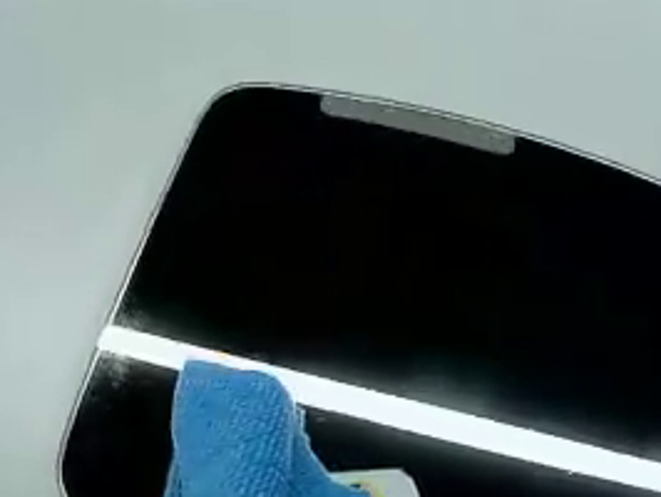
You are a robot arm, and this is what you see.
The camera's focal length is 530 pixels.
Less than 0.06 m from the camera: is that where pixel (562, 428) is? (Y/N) N
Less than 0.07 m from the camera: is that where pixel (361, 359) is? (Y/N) N
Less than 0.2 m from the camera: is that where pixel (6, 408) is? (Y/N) Y
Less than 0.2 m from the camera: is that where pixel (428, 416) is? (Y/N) Y
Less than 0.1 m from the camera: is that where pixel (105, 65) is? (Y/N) N
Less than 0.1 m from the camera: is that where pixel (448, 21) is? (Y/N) N
